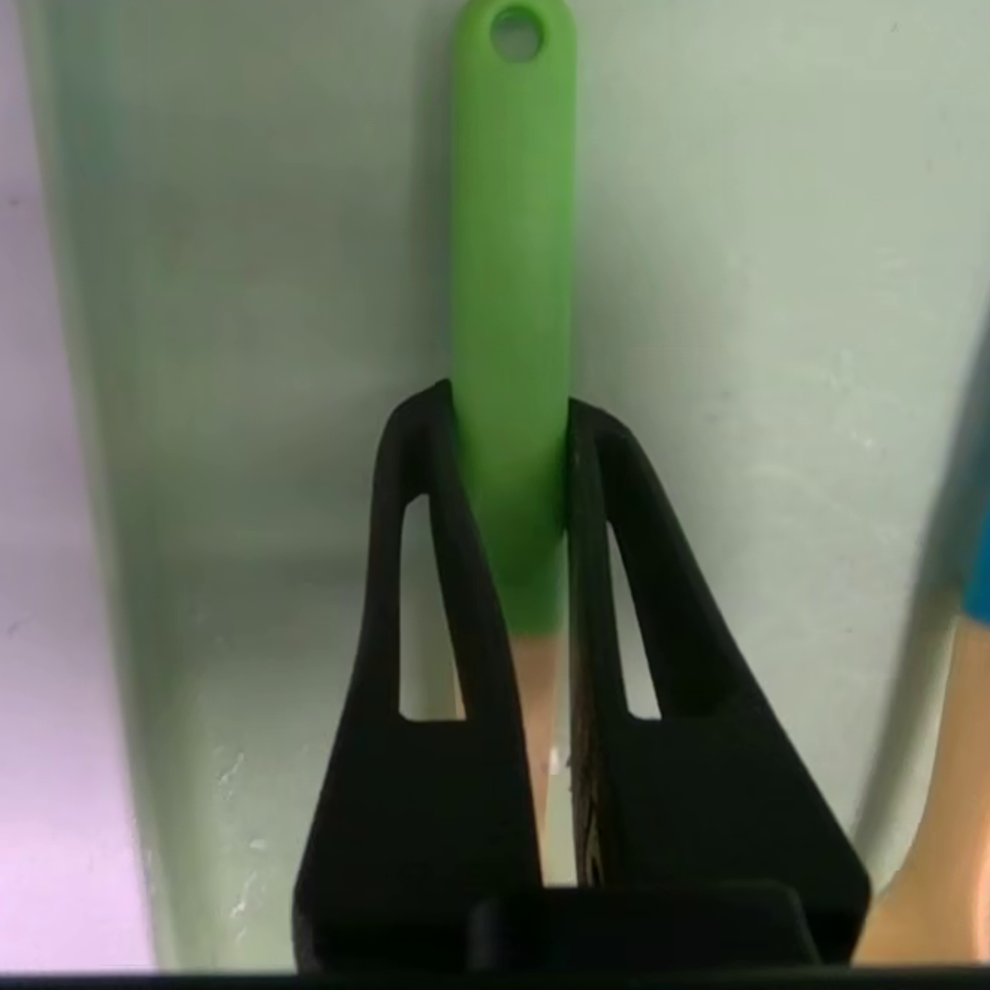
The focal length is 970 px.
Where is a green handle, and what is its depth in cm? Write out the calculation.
Pixel: (512, 244)
Edge pixels: (452, 305), (570, 307)
Span in the image = √((570 - 452)² + (307 - 305)²) = 118 px
True span ≈ 1.4 cm
Distance = focal length · true span / span in the image = 970 · 1.4 / 118 = 11.5 cm
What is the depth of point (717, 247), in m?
0.123
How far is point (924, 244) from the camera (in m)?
0.122
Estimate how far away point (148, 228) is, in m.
0.124
